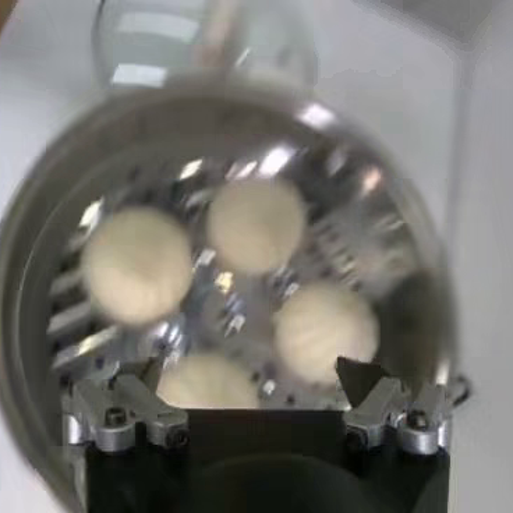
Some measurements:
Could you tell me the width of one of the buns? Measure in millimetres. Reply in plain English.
One of the buns is approximately 71mm in width.
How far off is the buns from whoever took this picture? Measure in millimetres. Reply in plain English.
The z-distance from the camera to the buns is 332mm.
